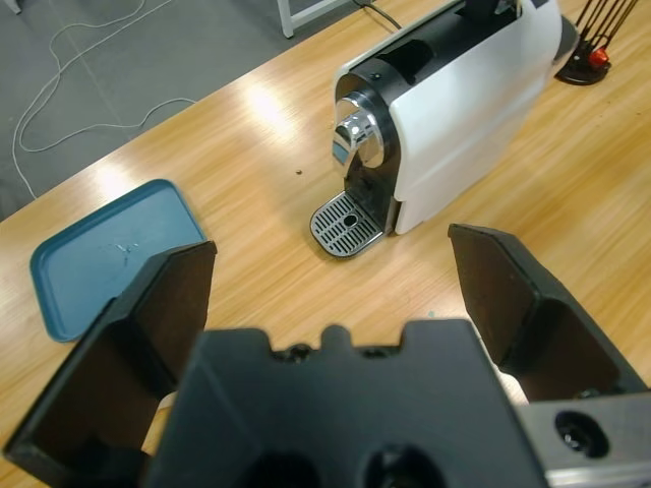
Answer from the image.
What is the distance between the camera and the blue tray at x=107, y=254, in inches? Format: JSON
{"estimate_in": 17.3}
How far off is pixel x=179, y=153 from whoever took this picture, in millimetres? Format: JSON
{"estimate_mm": 496}
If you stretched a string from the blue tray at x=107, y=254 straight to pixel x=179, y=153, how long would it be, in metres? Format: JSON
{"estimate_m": 0.194}
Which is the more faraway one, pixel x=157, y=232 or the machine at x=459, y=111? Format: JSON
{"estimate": "pixel x=157, y=232"}
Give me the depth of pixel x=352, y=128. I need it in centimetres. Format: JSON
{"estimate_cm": 25.2}
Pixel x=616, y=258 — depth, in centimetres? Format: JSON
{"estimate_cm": 38.5}
